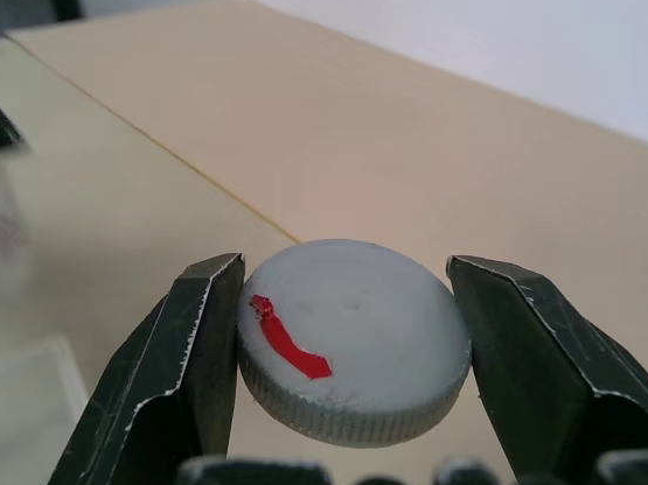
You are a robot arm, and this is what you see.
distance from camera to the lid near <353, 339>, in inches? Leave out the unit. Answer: 3.3
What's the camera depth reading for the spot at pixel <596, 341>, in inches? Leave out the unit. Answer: 2.5
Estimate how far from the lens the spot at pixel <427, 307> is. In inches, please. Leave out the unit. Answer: 3.7
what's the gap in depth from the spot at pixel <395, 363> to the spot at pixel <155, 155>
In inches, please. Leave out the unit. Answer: 12.7
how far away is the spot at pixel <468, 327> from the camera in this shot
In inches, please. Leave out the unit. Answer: 3.6
